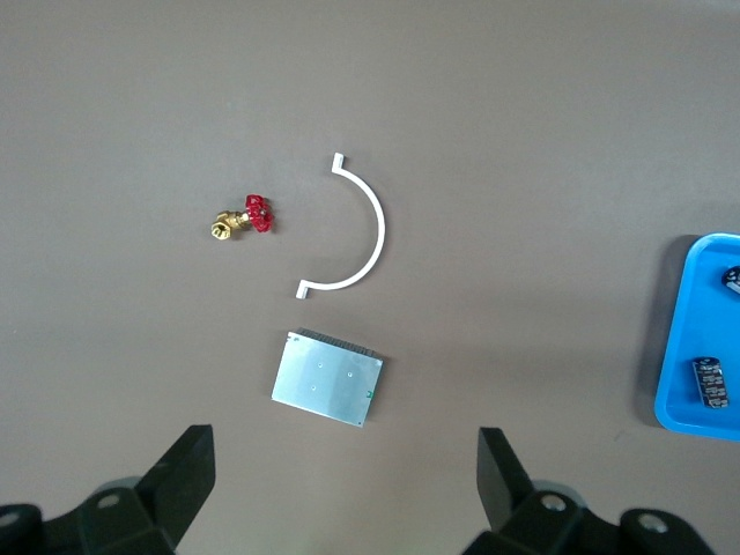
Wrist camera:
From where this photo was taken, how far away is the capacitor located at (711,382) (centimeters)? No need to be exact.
Depth: 58 cm.

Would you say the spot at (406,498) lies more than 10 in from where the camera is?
yes

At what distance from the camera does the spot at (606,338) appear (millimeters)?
Roughly 604 mm from the viewpoint.

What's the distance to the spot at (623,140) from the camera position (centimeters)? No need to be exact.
Maybe 57 cm.

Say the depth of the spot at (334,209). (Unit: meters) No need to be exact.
I'd estimate 0.61 m.

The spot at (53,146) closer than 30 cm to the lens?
no

